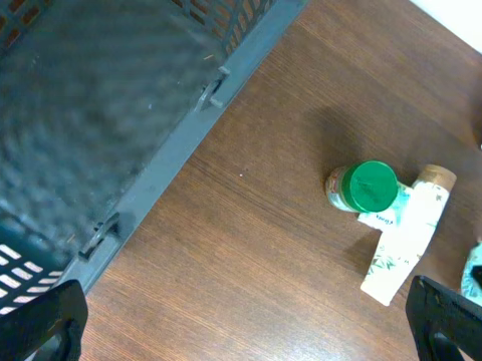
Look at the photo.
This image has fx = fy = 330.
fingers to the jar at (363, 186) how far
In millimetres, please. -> 342
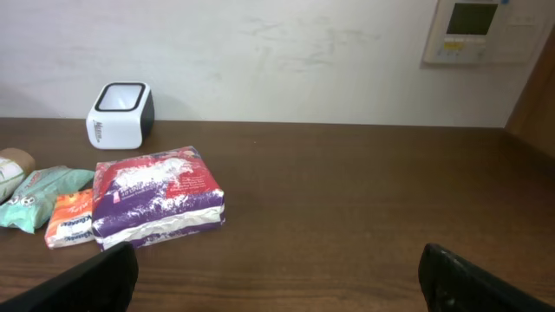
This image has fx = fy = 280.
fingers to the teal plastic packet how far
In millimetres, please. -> 339
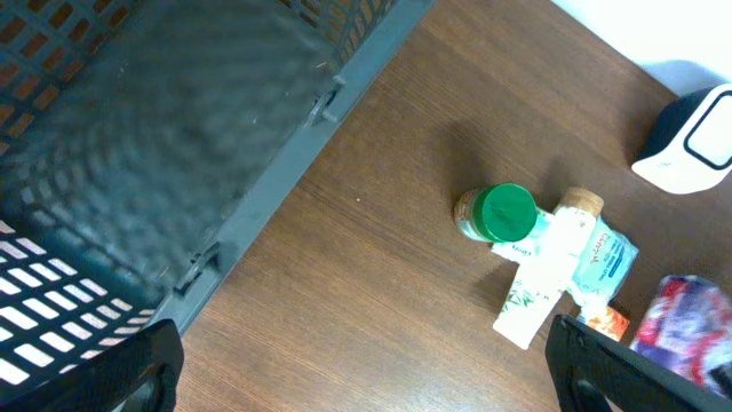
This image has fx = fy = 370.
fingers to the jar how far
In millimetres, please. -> 342
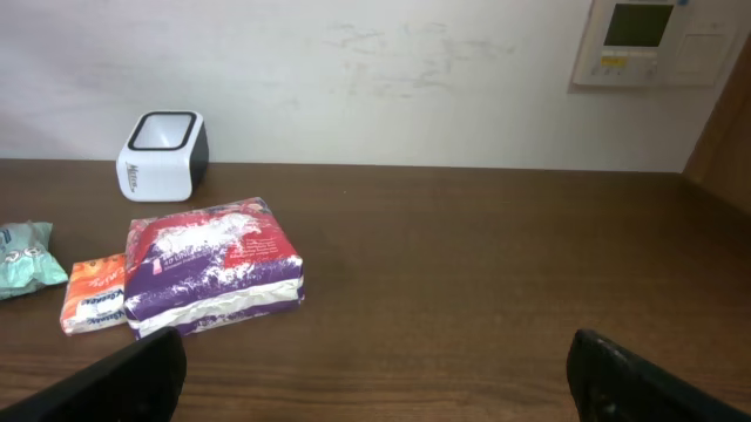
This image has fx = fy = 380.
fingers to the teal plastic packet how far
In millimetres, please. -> 348
